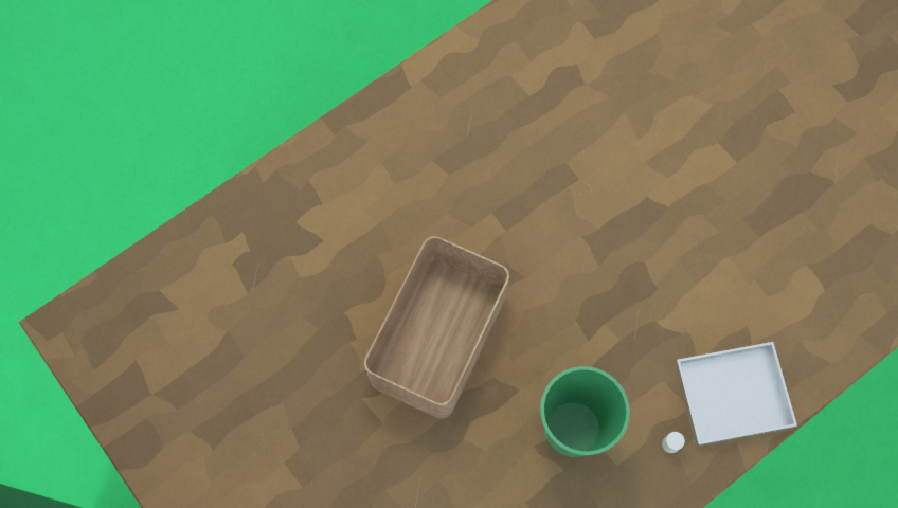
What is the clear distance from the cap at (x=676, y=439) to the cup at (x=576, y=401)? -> 0.054 metres
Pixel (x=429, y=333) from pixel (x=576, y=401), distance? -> 0.155 metres
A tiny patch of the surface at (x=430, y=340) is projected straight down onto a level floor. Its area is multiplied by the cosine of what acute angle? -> 0°
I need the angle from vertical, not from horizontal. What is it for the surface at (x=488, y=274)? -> 0°
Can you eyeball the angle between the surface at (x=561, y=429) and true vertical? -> 90°
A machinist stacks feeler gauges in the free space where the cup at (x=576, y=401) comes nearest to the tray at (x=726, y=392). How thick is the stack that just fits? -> 0.080 metres
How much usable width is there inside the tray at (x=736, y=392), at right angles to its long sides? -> 0.077 metres
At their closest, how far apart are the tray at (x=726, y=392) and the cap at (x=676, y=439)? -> 0.014 metres
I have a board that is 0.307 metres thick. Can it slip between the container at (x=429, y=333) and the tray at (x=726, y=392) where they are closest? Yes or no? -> no
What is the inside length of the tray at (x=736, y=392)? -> 0.090 metres
